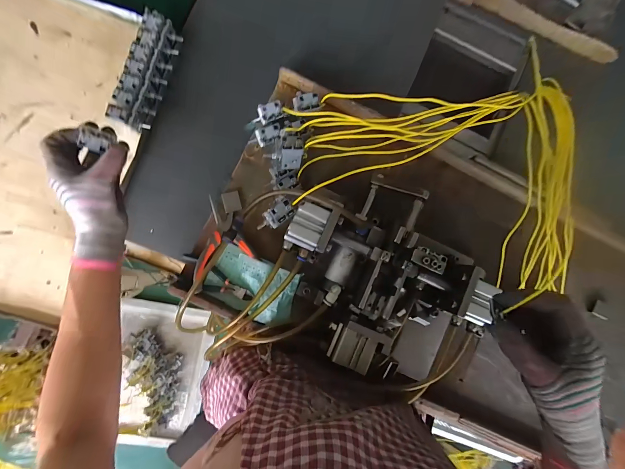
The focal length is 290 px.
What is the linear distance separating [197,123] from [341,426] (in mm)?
487

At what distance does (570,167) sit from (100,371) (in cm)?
59.5

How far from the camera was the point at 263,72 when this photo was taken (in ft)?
1.734

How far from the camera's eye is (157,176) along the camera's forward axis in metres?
0.469

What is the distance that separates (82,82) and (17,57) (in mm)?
105

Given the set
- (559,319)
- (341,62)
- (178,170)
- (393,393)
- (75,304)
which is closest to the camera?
(559,319)

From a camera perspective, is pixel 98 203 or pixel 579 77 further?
pixel 579 77

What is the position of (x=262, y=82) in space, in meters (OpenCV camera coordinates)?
(-0.093, -0.281, 0.532)

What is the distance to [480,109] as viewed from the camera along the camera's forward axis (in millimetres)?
367

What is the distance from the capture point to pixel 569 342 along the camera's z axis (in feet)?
0.843

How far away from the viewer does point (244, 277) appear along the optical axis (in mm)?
454

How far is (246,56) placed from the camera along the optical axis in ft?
1.681

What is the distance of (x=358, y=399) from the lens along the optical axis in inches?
17.50

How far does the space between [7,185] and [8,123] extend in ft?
0.324

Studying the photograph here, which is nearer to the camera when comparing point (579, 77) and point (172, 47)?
point (172, 47)

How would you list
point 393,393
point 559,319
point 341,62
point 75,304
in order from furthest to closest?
point 341,62 > point 393,393 > point 75,304 > point 559,319

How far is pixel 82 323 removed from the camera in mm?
311

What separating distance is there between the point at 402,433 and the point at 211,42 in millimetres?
623

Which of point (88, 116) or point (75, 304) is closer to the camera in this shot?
point (75, 304)

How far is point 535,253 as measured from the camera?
409 millimetres

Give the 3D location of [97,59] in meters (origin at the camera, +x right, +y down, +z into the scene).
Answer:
(-0.349, -0.284, 0.467)

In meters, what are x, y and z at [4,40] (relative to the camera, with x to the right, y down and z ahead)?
(-0.492, -0.309, 0.459)

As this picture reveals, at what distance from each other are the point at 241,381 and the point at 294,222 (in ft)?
0.741
